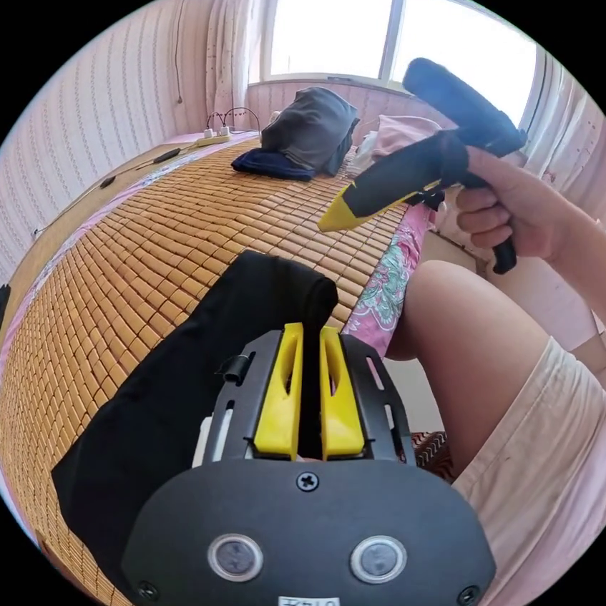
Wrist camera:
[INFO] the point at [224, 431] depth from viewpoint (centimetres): 6.0
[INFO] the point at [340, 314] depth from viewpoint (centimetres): 25.4
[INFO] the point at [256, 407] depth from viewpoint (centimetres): 6.8
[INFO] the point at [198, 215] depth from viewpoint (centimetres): 38.9
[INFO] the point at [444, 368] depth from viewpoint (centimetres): 20.9
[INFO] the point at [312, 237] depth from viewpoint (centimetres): 34.0
